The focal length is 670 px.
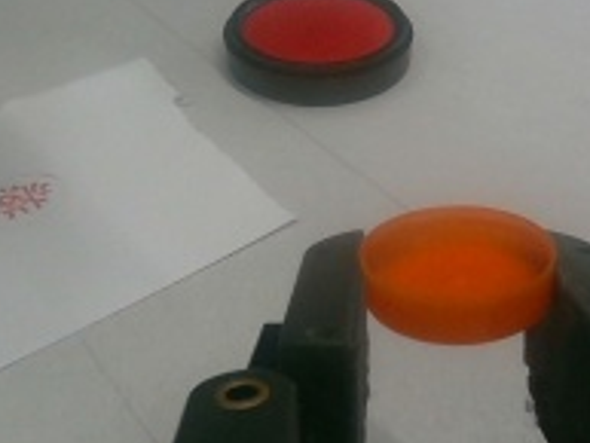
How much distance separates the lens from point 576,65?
9.56 inches

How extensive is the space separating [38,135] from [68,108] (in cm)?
1.6

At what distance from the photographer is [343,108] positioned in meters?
0.23

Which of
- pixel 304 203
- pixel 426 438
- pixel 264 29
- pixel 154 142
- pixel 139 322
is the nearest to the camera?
pixel 426 438

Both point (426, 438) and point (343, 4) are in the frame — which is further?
point (343, 4)

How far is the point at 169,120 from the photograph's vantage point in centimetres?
23.1

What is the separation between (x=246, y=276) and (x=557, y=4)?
0.635ft

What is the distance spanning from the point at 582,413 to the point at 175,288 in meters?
0.12

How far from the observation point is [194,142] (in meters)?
0.22

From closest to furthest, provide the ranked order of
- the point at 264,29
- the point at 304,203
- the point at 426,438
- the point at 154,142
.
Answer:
1. the point at 426,438
2. the point at 304,203
3. the point at 154,142
4. the point at 264,29

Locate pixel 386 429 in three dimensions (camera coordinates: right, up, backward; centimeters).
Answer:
(2.0, -4.6, -14.2)

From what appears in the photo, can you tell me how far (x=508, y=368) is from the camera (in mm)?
150

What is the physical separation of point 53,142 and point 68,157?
0.42 inches

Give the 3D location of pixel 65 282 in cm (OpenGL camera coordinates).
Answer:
(-5.8, -1.6, -18.1)

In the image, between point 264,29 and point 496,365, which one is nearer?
point 496,365

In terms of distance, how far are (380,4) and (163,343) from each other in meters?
0.16

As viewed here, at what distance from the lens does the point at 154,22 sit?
27.9 centimetres

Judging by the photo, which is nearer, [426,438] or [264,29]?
[426,438]

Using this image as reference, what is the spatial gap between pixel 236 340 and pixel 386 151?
83 millimetres

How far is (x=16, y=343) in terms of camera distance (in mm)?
169

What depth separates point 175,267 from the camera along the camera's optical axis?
0.18 metres

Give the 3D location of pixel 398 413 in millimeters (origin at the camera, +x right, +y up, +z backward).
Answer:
(23, -43, -145)

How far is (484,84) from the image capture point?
0.24m
